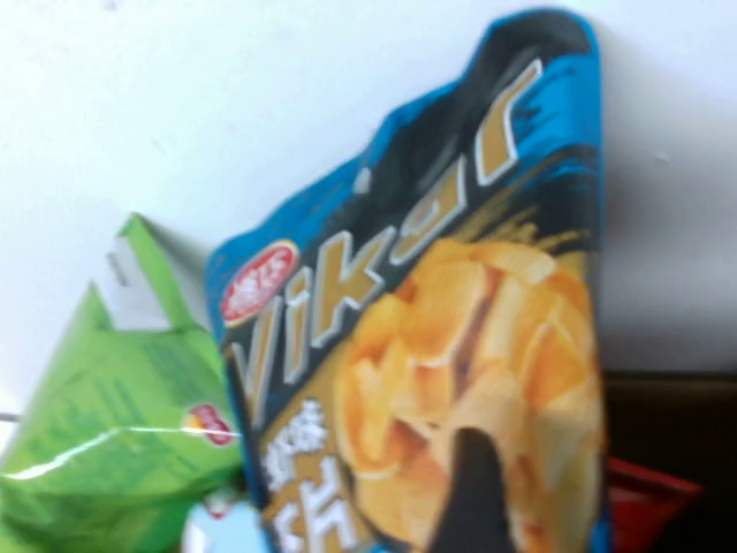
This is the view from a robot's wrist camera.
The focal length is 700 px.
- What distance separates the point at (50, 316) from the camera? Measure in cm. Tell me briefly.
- 34 cm, roughly.
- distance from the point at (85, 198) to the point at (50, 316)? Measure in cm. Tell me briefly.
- They're about 9 cm apart.
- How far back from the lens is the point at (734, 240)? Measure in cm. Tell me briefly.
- Estimated at 22 cm.
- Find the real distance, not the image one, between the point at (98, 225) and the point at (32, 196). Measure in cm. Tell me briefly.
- Around 3 cm.
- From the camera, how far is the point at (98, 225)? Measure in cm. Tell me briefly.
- That's 29 cm.
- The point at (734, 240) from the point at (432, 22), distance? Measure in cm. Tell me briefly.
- They're about 12 cm apart.
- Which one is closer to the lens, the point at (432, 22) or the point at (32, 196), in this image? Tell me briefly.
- the point at (432, 22)
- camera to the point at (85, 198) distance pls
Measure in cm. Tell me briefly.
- Depth: 28 cm.
